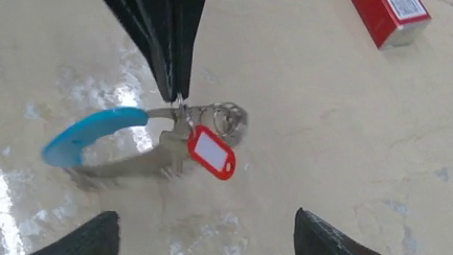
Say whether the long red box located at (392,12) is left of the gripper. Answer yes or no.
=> no
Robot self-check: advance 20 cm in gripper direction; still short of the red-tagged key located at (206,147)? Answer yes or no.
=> no
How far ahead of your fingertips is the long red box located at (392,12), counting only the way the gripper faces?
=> about 35.8 cm
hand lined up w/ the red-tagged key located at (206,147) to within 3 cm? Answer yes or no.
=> no
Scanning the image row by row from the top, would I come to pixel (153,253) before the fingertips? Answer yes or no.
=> no
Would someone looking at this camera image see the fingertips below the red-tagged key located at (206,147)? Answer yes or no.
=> yes
